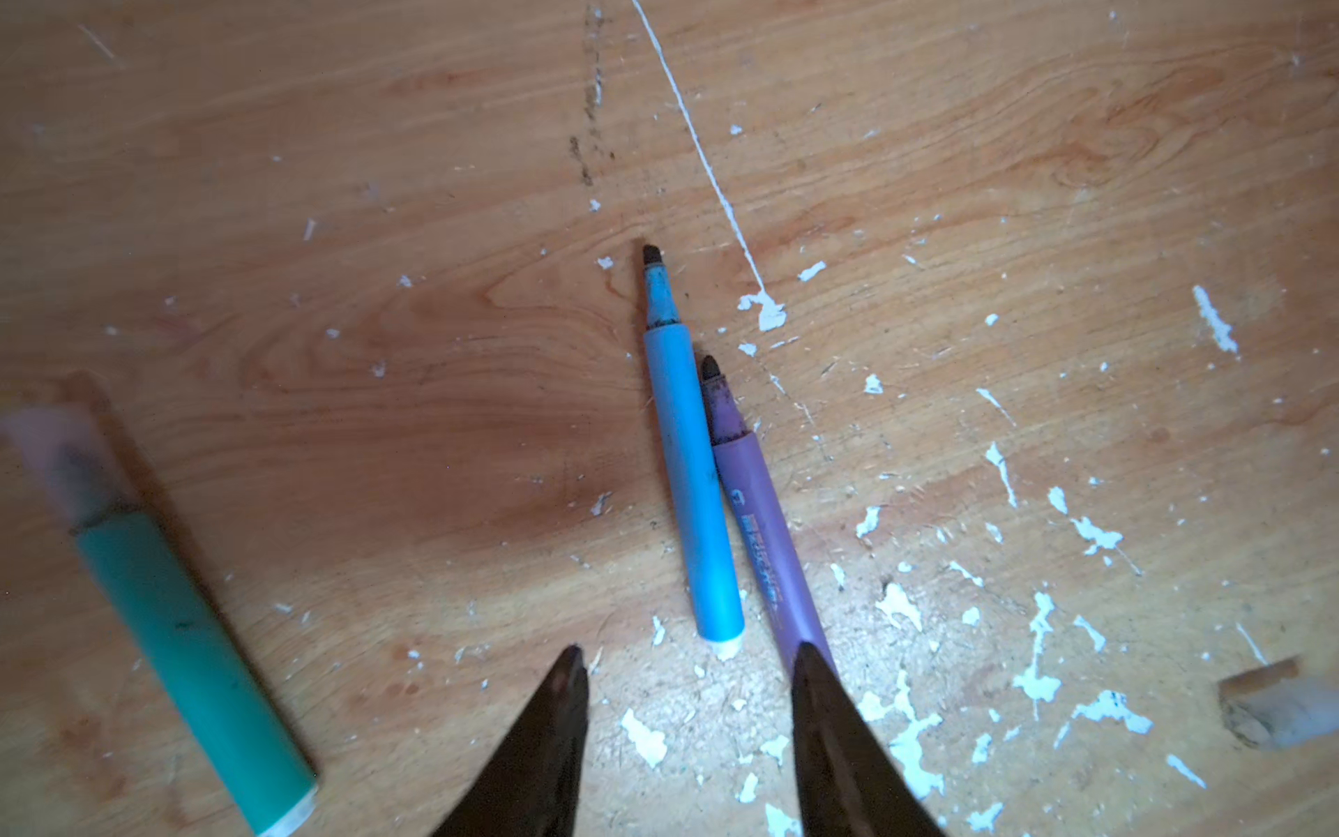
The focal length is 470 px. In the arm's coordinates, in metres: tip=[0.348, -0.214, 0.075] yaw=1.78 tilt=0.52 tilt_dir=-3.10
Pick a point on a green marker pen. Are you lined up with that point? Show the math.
Green marker pen: at (137, 570)
Where the gripper would land: (658, 574)
Offset right in the picture ≈ -0.148 m
Offset up in the picture ≈ 0.009 m
Picture right, in the arm's axes = (cos(yaw), sin(yaw)) = (cos(1.78), sin(1.78)) = (-0.208, 0.978)
Picture up, in the arm's axes = (-sin(yaw), cos(yaw)) = (-0.978, -0.208)
Move = offset right × picture right + offset up × picture up = -0.148 × (-0.208, 0.978) + 0.009 × (-0.978, -0.208) = (0.022, -0.147) m
Target = tip + move = (0.348, -0.214) + (0.022, -0.147) = (0.370, -0.361) m
Length of the move = √(0.022² + (-0.147)²) = 0.149 m
Lined up (within 0.02 m)? 0.149 ≥ 0.02, so no
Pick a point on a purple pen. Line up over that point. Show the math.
Purple pen: at (741, 463)
Where the gripper would land: (658, 574)
Offset right in the picture ≈ 0.026 m
Offset up in the picture ≈ 0.035 m
Picture right, in the arm's axes = (cos(yaw), sin(yaw)) = (cos(1.78), sin(1.78)) = (-0.208, 0.978)
Picture up, in the arm's axes = (-sin(yaw), cos(yaw)) = (-0.978, -0.208)
Move = offset right × picture right + offset up × picture up = 0.026 × (-0.208, 0.978) + 0.035 × (-0.978, -0.208) = (-0.040, 0.018) m
Target = tip + move = (0.348, -0.214) + (-0.040, 0.018) = (0.308, -0.196) m
Length of the move = √((-0.040)² + 0.018²) = 0.044 m
Already lined up (within 0.02 m)? 0.044 ≥ 0.02, so no
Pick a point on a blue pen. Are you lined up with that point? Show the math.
Blue pen: at (690, 463)
Where the gripper would land: (658, 574)
Offset right in the picture ≈ 0.010 m
Offset up in the picture ≈ 0.036 m
Picture right, in the arm's axes = (cos(yaw), sin(yaw)) = (cos(1.78), sin(1.78)) = (-0.208, 0.978)
Picture up, in the arm's axes = (-sin(yaw), cos(yaw)) = (-0.978, -0.208)
Move = offset right × picture right + offset up × picture up = 0.010 × (-0.208, 0.978) + 0.036 × (-0.978, -0.208) = (-0.037, 0.002) m
Target = tip + move = (0.348, -0.214) + (-0.037, 0.002) = (0.311, -0.212) m
Length of the move = √((-0.037)² + 0.002²) = 0.037 m
Lined up (within 0.02 m)? 0.037 ≥ 0.02, so no
